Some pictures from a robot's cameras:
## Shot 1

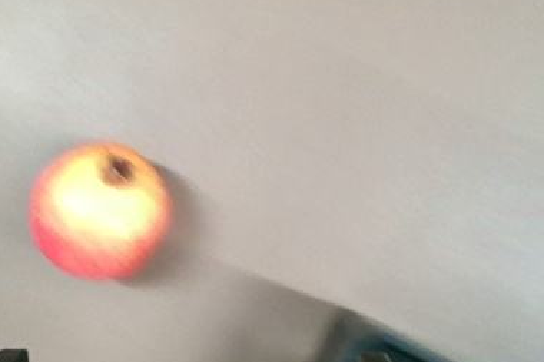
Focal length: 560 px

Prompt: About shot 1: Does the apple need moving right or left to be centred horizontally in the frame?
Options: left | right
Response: right

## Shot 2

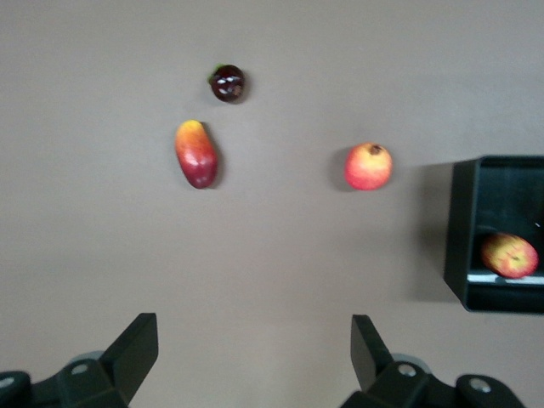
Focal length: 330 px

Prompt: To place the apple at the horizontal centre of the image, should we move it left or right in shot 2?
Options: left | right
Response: left

